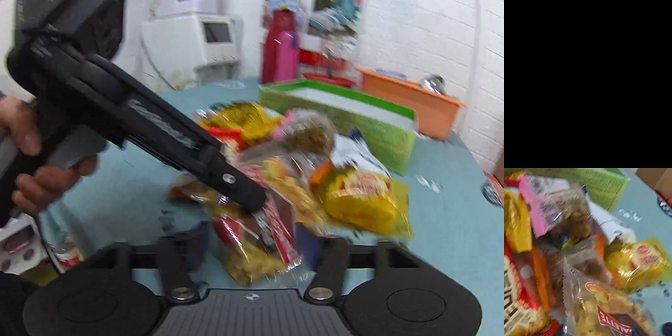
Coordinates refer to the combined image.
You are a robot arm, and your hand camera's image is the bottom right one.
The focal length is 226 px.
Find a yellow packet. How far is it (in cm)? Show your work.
Pixel: (641, 263)
Edge pixels: (634, 243), (646, 286)
Span in the image = √((646 − 634)² + (286 − 243)²) = 45 px
True span ≈ 4.7 cm
Depth = focal length × true span / span in the image = 226 × 4.7 / 45 = 23.6 cm
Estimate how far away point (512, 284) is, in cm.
14.8
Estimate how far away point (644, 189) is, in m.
0.538
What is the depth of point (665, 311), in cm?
25.3
